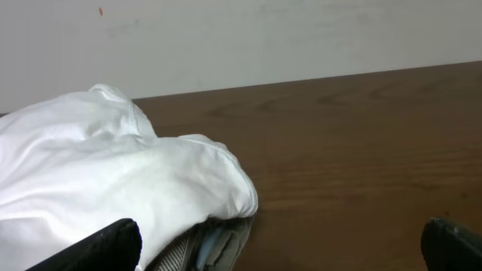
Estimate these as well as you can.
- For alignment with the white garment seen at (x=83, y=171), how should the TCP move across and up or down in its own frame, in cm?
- 14.7 cm to the left, 5.4 cm down
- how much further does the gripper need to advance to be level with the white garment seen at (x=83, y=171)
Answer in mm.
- Approx. 112 mm
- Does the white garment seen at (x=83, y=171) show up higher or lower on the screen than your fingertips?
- Higher
